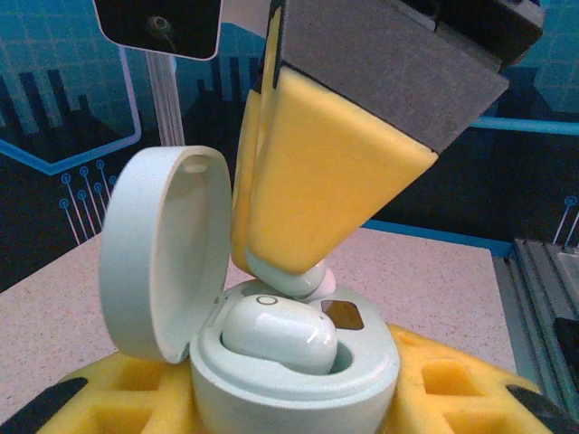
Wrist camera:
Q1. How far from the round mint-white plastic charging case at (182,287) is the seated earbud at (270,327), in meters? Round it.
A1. Around 0.03 meters.

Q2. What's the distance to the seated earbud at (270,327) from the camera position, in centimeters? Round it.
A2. Roughly 6 centimeters.

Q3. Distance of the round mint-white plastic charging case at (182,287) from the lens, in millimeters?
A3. Estimated at 76 millimeters.

